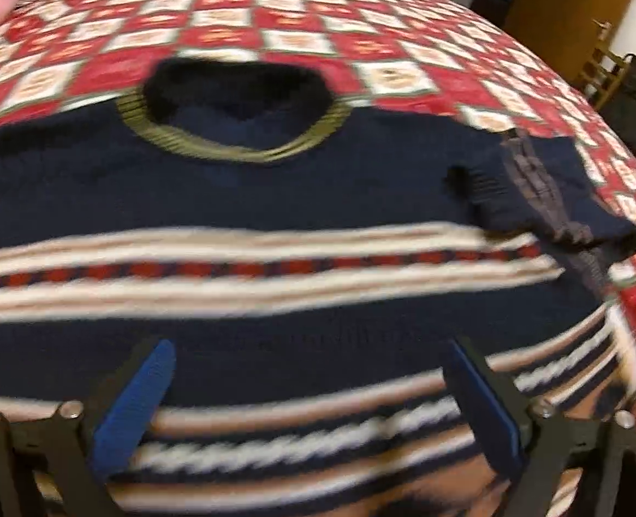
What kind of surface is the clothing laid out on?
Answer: A red and cream checked cloth
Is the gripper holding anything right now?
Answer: No, its fingers are open over the clothing and nothing is gripped between them.
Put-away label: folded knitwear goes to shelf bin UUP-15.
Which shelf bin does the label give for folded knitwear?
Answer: UUP-15
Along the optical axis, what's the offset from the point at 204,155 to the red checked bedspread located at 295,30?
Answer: 16.0 centimetres.
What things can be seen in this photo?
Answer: A dark striped sweater, a red and cream patterned cloth, part of a wooden chair and two gripper fingers with blue pads are in view.
